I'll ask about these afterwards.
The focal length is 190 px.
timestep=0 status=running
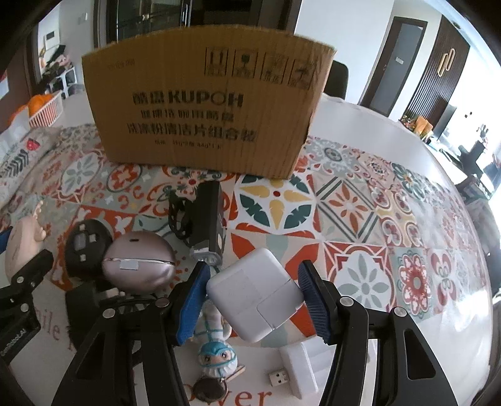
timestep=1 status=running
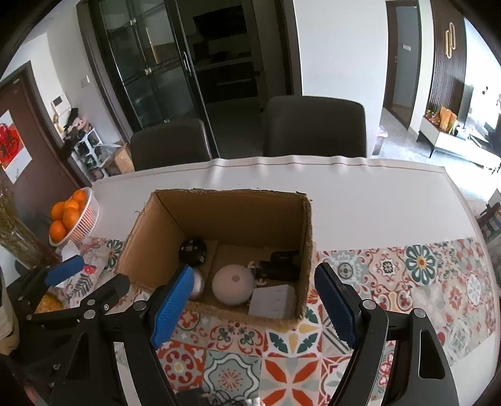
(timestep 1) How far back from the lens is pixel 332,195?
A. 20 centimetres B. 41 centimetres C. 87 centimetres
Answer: B.
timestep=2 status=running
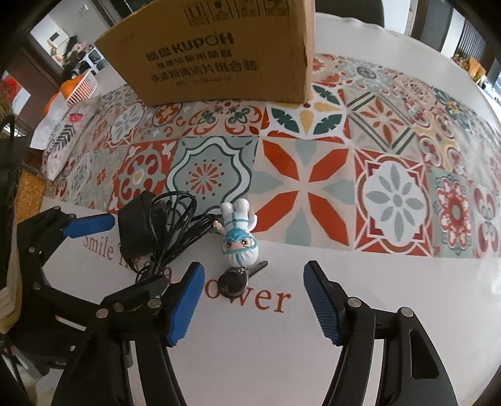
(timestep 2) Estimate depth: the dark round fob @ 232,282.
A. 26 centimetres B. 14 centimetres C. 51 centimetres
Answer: B.
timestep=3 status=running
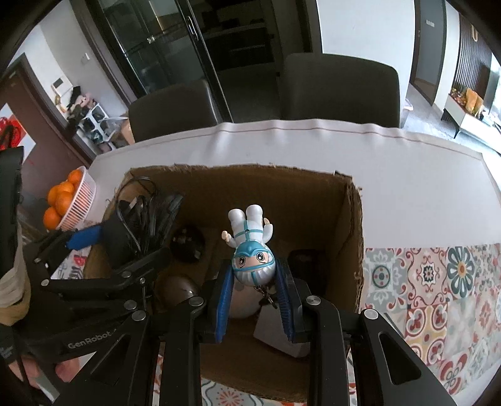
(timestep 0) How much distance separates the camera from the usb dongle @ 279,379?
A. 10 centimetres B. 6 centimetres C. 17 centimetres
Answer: A.
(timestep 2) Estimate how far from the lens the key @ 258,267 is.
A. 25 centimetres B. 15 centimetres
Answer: B.
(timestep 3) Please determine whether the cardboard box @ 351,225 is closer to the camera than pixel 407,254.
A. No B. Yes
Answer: B.
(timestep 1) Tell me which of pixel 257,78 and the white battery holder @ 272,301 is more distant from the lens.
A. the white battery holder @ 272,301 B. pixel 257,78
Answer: B.
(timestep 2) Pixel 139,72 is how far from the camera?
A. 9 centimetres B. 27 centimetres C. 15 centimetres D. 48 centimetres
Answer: C.
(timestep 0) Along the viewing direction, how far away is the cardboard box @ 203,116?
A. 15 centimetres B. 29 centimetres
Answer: A.
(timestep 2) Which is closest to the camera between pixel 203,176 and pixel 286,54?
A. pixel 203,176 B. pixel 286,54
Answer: B.
